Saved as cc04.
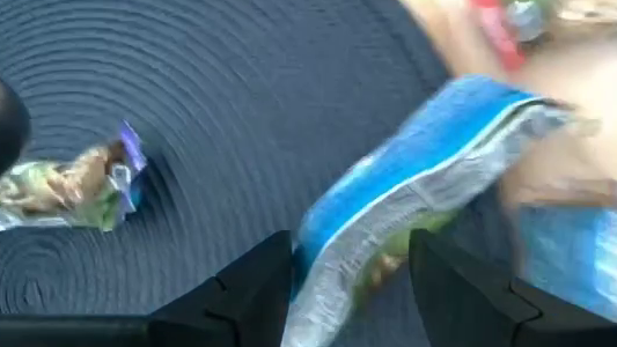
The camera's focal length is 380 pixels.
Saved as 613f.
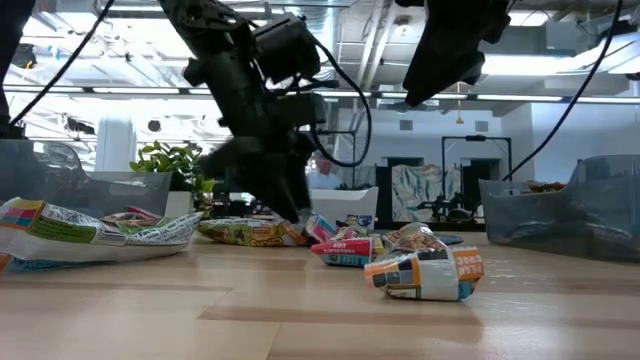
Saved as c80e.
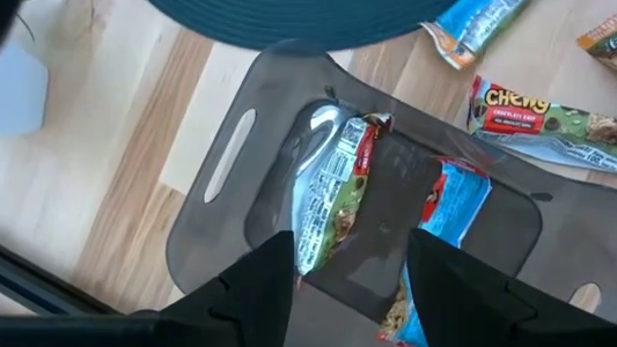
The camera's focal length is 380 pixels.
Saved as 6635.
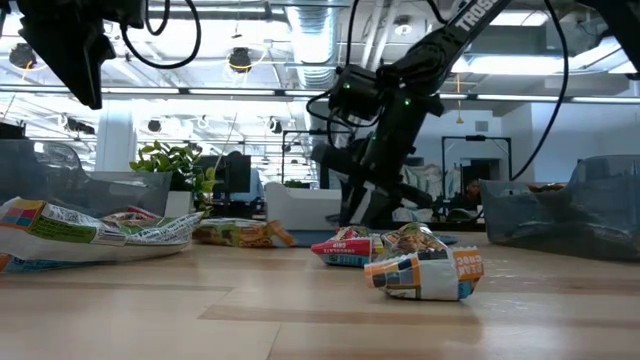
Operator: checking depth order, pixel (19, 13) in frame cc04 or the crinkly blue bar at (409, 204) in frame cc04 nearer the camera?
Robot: The crinkly blue bar at (409, 204) in frame cc04.
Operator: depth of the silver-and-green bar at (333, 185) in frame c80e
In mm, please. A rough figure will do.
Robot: It's 218 millimeters away.
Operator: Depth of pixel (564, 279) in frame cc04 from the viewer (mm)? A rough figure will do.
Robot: About 97 millimeters.
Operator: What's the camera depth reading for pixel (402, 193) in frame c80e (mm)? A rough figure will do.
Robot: 245 millimeters from the camera.
